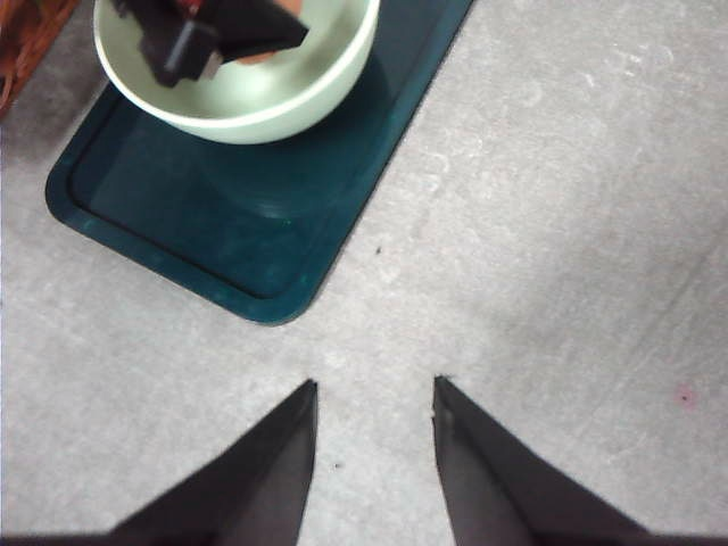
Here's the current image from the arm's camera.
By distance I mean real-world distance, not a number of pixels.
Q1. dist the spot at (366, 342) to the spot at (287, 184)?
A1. Approximately 93 millimeters.

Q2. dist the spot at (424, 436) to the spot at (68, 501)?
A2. Approximately 174 millimeters.

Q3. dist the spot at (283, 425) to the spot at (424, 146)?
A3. Approximately 205 millimeters.

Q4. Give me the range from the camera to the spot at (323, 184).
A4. 270 millimeters from the camera.

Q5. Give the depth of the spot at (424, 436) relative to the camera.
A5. I'd estimate 243 millimeters.

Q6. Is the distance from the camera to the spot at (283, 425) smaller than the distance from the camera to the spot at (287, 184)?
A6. yes

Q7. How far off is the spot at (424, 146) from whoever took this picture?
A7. Around 274 millimeters.

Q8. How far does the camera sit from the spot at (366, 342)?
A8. About 255 millimeters.

